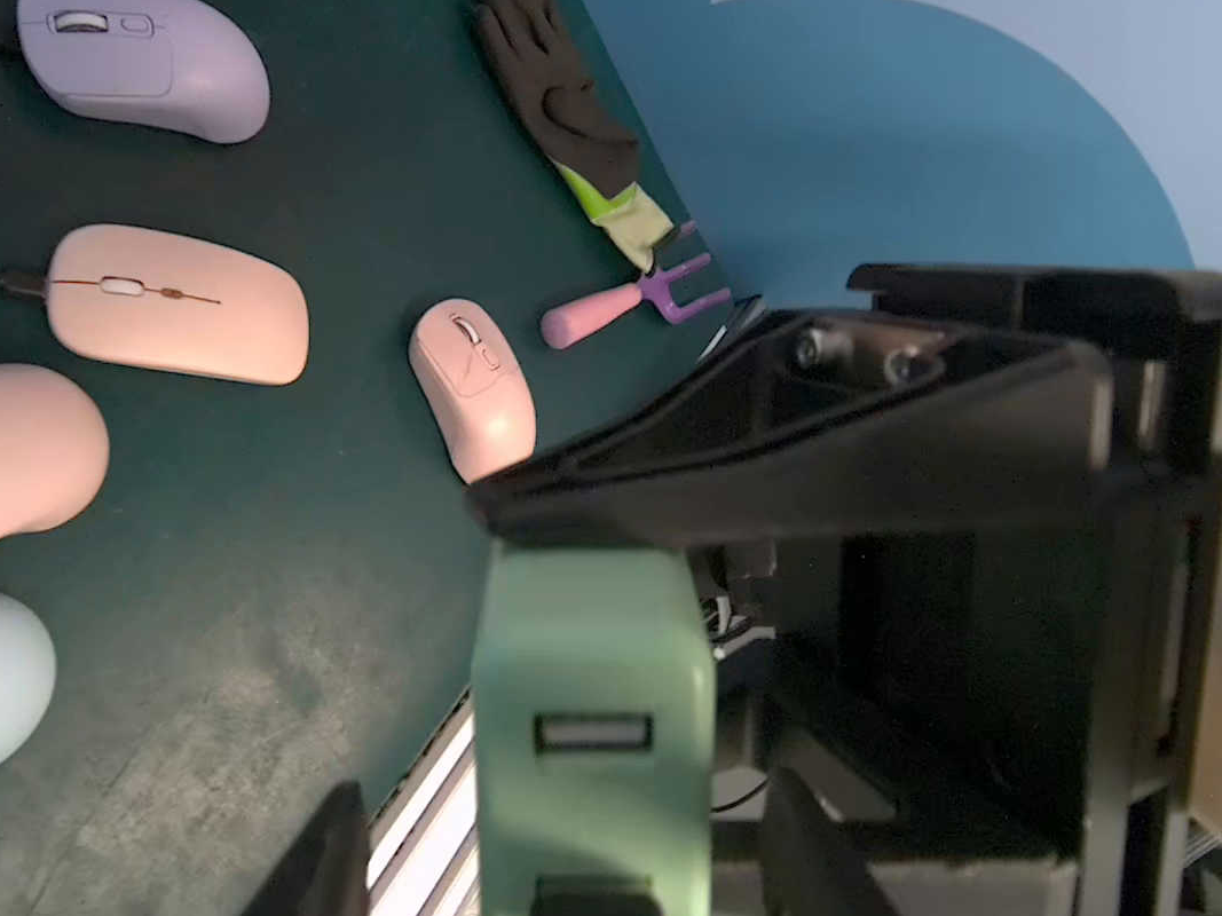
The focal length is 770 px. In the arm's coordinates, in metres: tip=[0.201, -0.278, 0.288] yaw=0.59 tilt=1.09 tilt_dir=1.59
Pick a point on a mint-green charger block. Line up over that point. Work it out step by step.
Mint-green charger block: pixel (593, 676)
Spot straight below the gripper: (567, 784)
Offset right in the image ≈ -0.010 m (measured parallel to the ground, though from here the point appears right of the landing spot)
Offset up in the image ≈ 0.013 m
Image right, in the arm's axes = (cos(yaw), sin(yaw)) = (cos(0.59), sin(0.59)) = (0.831, 0.556)
Image up, in the arm's axes = (-sin(yaw), cos(yaw)) = (-0.556, 0.831)
Move = offset right · image right + offset up · image up = -0.010 · (0.831, 0.556) + 0.013 · (-0.556, 0.831) = (-0.016, 0.005) m
Goal = tip + move = (0.201, -0.278) + (-0.016, 0.005) = (0.185, -0.273) m
Distance to move = √((-0.016)² + 0.005²) = 0.017 m
Lined up before moving (within 0.02 m)? 0.017 < 0.02, so yes
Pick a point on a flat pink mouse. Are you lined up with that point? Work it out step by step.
Flat pink mouse: pixel (183, 306)
Spot straight below the gripper: (567, 784)
Offset right in the image ≈ 0.024 m (measured parallel to the ground, though from here the point appears left of the landing spot)
Offset up in the image ≈ 0.148 m
Image right, in the arm's axes = (cos(yaw), sin(yaw)) = (cos(0.59), sin(0.59)) = (0.831, 0.556)
Image up, in the arm's axes = (-sin(yaw), cos(yaw)) = (-0.556, 0.831)
Move = offset right · image right + offset up · image up = 0.024 · (0.831, 0.556) + 0.148 · (-0.556, 0.831) = (-0.062, 0.136) m
Goal = tip + move = (0.201, -0.278) + (-0.062, 0.136) = (0.139, -0.142) m
Distance to move = √((-0.062)² + 0.136²) = 0.149 m
Lined up (within 0.02 m)? 0.149 ≥ 0.02, so no
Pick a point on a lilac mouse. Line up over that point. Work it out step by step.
Lilac mouse: pixel (147, 57)
Spot straight below the gripper: (567, 784)
Offset right in the image ≈ -0.012 m
Offset up in the image ≈ 0.243 m
Image right, in the arm's axes = (cos(yaw), sin(yaw)) = (cos(0.59), sin(0.59)) = (0.831, 0.556)
Image up, in the arm's axes = (-sin(yaw), cos(yaw)) = (-0.556, 0.831)
Move = offset right · image right + offset up · image up = -0.012 · (0.831, 0.556) + 0.243 · (-0.556, 0.831) = (-0.145, 0.195) m
Goal = tip + move = (0.201, -0.278) + (-0.145, 0.195) = (0.056, -0.083) m
Distance to move = √((-0.145)² + 0.195²) = 0.243 m
Lined up before moving (within 0.02 m)? 0.243 ≥ 0.02, so no
